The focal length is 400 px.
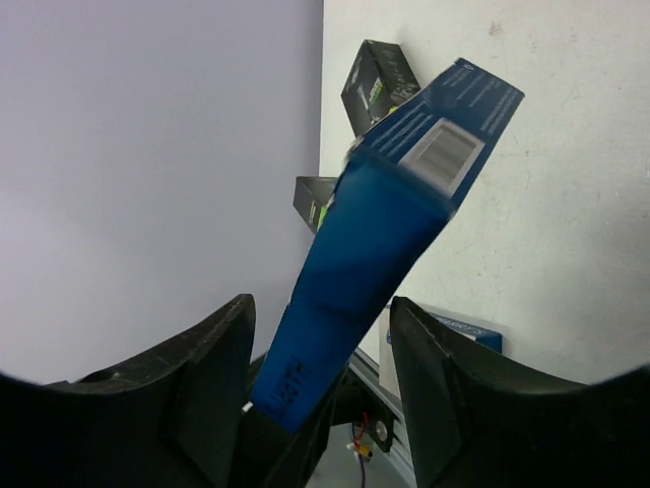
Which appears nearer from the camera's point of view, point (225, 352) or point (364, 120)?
point (225, 352)

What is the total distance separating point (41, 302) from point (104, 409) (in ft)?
2.833

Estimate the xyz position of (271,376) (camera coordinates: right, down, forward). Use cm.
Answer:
(-2.7, 7.0, 20.8)

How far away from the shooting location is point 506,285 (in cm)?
38.8

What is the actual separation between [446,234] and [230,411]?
407mm

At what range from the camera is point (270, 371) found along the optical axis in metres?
0.207

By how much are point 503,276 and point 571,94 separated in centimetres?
17.1

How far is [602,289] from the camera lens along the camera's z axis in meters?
0.301

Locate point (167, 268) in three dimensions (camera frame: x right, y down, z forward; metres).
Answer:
(-0.320, 0.054, 0.819)

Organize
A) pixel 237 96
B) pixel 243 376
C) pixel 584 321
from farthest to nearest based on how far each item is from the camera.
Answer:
pixel 237 96, pixel 584 321, pixel 243 376

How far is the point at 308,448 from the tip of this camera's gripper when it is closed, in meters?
0.131

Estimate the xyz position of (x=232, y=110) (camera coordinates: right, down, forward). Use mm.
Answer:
(-186, -270, 816)

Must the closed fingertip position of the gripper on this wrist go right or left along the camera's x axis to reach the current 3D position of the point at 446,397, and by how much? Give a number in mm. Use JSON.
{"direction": "right", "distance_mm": 26}

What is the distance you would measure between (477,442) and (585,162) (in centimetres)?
32.5

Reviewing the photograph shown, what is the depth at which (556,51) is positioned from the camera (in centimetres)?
33.3

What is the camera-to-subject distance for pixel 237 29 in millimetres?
794

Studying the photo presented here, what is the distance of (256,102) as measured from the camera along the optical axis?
0.832m

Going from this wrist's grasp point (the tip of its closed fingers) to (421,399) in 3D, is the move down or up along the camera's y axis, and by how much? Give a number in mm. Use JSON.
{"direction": "down", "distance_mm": 18}

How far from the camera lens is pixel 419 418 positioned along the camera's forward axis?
9.6cm

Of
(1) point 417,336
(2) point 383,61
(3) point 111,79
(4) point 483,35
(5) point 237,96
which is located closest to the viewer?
(1) point 417,336

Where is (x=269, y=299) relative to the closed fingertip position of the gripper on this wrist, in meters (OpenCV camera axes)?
(-0.119, 0.111, 0.765)

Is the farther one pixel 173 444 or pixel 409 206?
pixel 409 206

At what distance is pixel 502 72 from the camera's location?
1.269 feet

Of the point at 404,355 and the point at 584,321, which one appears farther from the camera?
the point at 584,321

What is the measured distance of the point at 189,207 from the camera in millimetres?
816

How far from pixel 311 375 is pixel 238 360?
0.263 ft

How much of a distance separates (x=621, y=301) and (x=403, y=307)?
0.257 m
